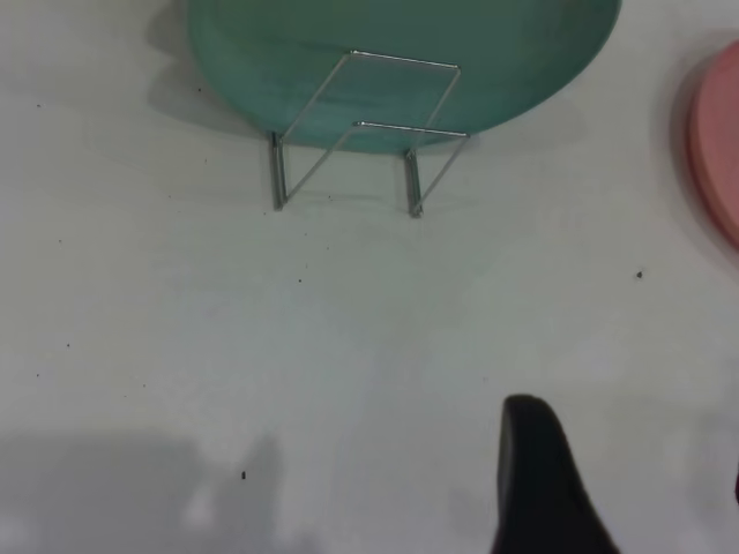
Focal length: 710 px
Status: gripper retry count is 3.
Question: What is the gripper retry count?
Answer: The gripper retry count is 3.

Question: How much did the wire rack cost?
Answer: Can't tell from the photo.

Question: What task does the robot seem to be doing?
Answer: It may be about to put a plate in the wire rack, though nothing is being held yet.

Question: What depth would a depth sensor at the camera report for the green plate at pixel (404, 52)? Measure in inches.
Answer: 14.6 inches

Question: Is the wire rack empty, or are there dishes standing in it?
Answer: It's empty.

